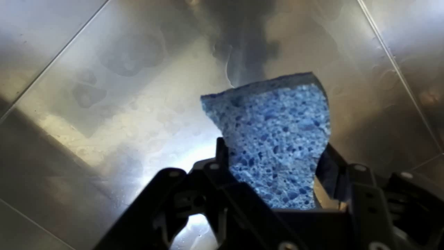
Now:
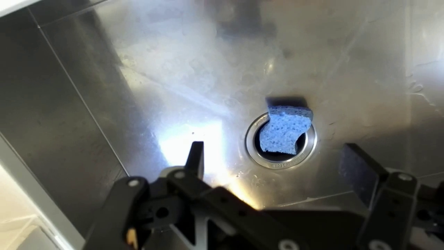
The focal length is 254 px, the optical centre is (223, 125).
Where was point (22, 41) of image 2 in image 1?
out of view
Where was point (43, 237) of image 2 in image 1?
out of view
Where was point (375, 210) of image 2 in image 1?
on the gripper
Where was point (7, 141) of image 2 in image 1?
out of view
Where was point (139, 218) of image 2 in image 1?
on the gripper
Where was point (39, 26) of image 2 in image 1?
out of view
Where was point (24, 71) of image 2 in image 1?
out of view
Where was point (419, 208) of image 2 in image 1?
on the gripper
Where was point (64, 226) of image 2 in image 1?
out of view
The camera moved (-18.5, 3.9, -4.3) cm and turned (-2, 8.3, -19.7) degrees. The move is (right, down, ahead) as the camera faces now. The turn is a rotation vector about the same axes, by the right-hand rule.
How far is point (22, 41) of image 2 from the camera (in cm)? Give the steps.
Match in image 1: out of view, so can't triangulate
Estimated depth ≈ 32.2 cm
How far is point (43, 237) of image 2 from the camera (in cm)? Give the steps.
Match in image 1: out of view, so can't triangulate
Estimated depth ≈ 29.4 cm
